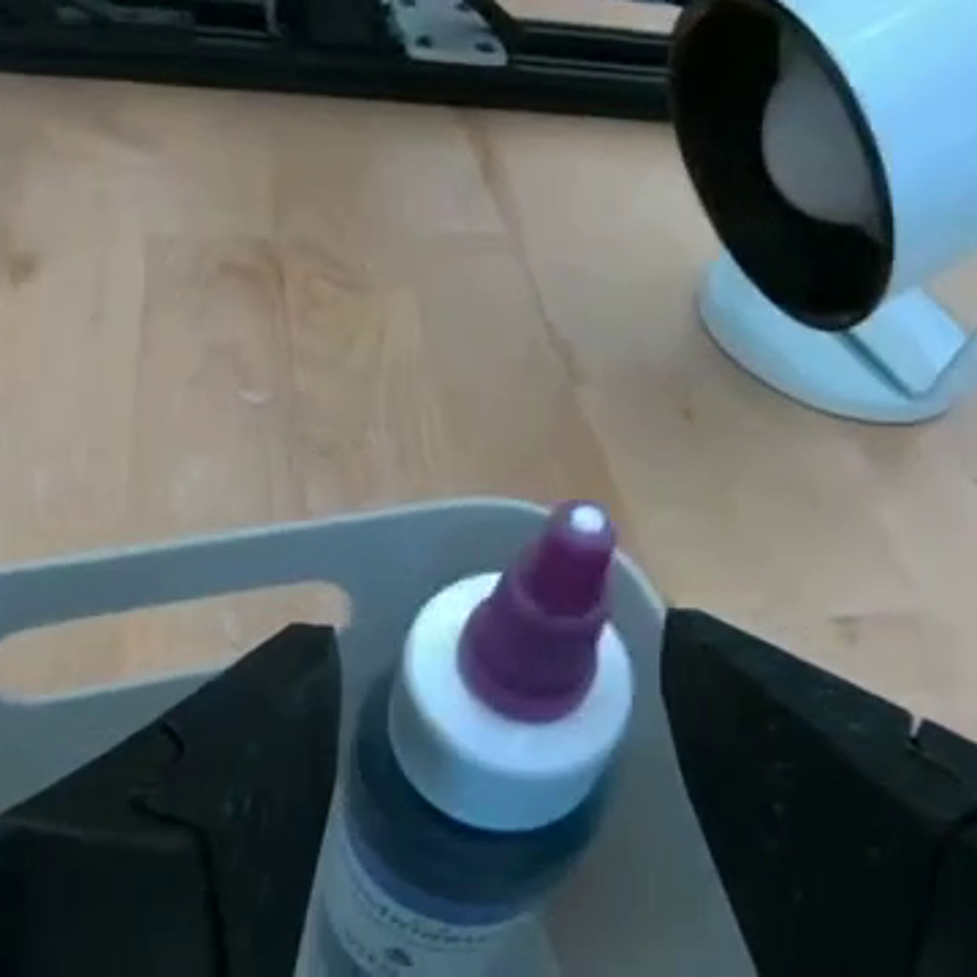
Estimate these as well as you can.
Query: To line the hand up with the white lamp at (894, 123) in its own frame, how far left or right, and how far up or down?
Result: 10.4 cm right, then 6.5 cm up.
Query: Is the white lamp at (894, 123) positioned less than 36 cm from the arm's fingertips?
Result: Yes.
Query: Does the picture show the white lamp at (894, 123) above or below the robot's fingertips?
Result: Above.
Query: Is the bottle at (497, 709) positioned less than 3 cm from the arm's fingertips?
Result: Yes.
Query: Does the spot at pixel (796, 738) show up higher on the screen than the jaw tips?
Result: No.
